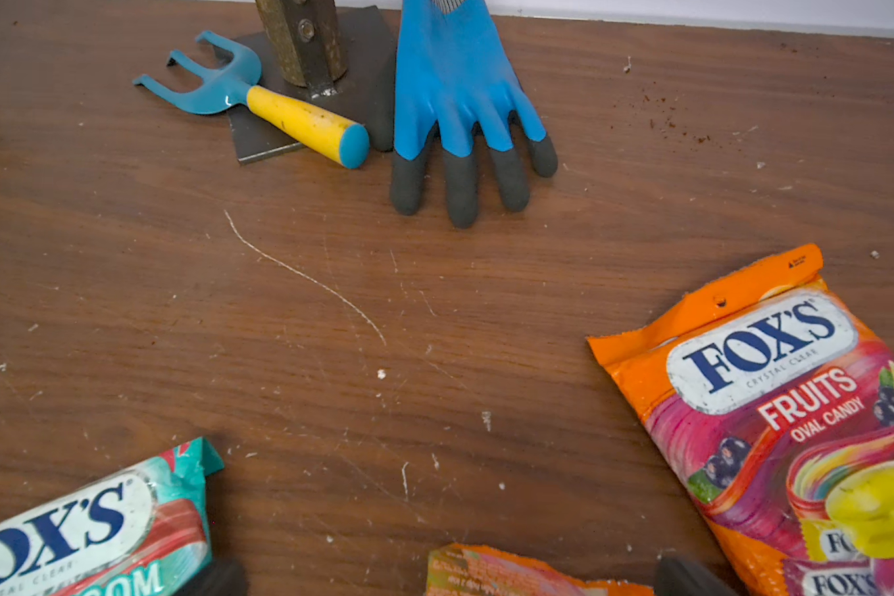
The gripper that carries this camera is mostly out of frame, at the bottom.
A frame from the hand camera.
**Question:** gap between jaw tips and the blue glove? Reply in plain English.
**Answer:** 296 millimeters in a straight line.

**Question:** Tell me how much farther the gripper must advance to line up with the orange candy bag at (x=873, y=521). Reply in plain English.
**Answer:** 64 millimeters or so.

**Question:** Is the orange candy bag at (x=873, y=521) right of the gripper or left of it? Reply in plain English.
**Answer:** Pretty sure it's right.

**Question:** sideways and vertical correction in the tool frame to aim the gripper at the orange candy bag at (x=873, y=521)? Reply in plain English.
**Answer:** You'd move 174 millimeters to the right and 52 millimeters down.

